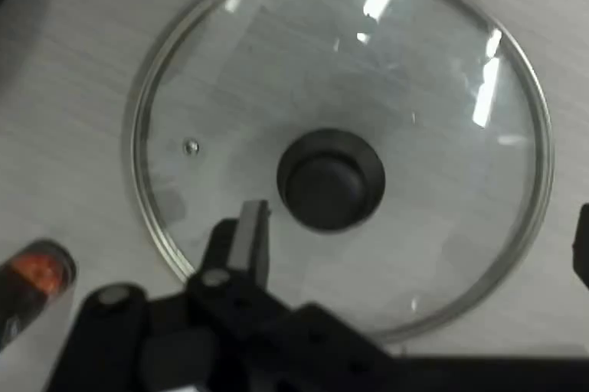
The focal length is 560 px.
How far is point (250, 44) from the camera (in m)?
0.328
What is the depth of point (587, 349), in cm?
35.3
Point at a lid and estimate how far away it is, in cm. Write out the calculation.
Location: (341, 100)
Edges: (145, 73), (546, 199)
Apparent size = √((546 − 145)² + (199 − 73)²) = 420 px
Real size ≈ 25.0 cm
Distance from the camera = focal length × real size ÷ apparent size = 560 × 25.0 ÷ 420 = 33.3 cm
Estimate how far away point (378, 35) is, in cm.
31.8
